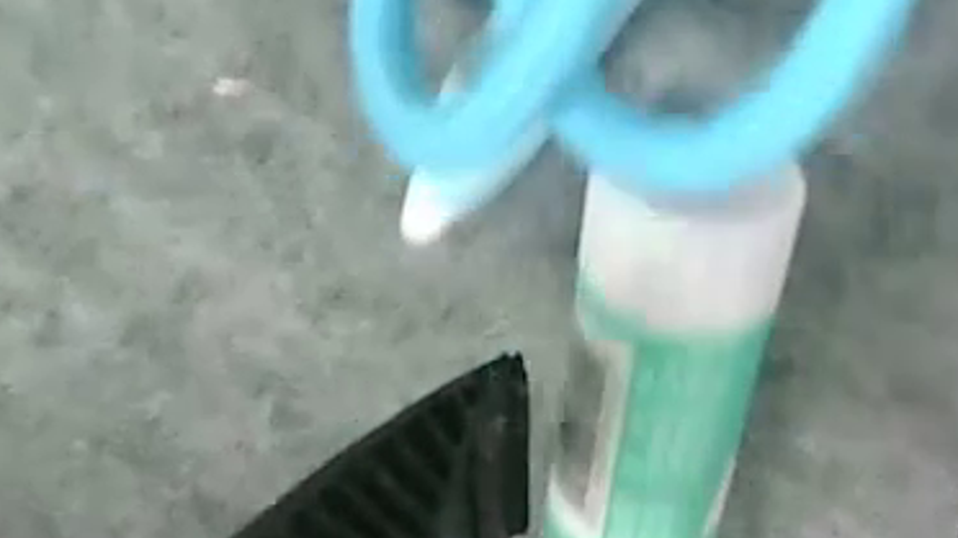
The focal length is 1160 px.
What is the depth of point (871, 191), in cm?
11.9
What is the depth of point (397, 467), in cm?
11.0
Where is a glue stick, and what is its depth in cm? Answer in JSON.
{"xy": [676, 274], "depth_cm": 10.7}
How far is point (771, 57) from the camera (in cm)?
11.3
